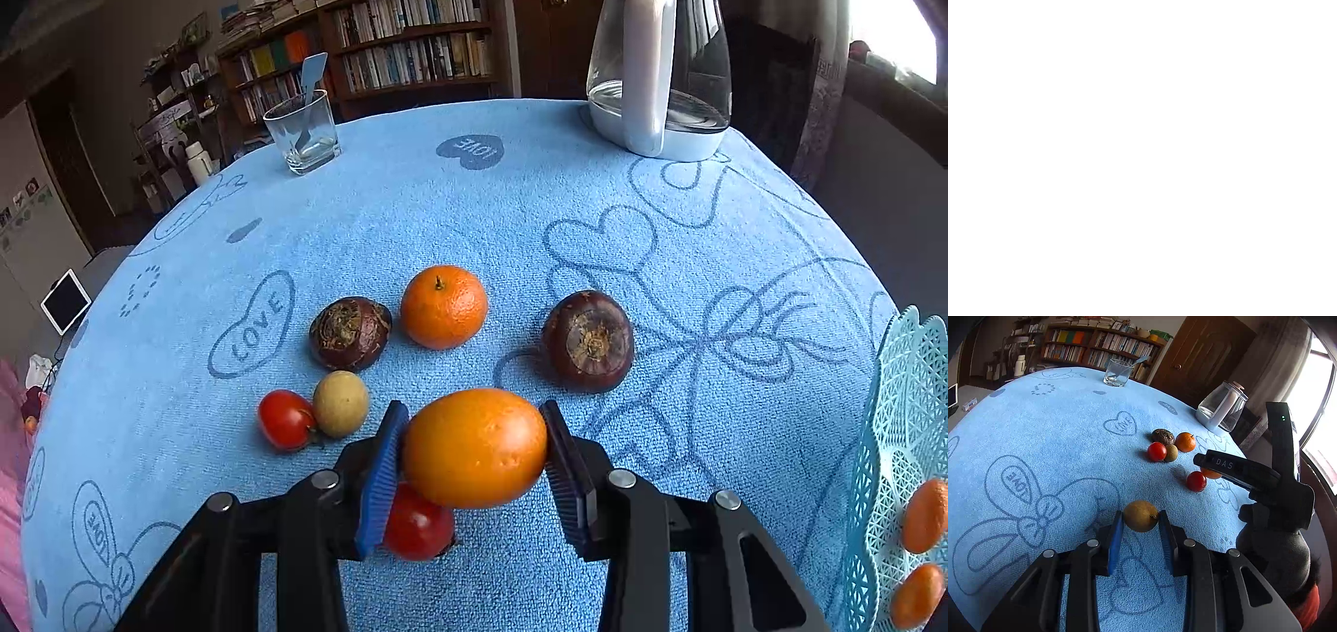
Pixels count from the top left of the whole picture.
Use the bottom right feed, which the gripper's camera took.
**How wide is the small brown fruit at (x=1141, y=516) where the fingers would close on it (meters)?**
About 0.027 m.

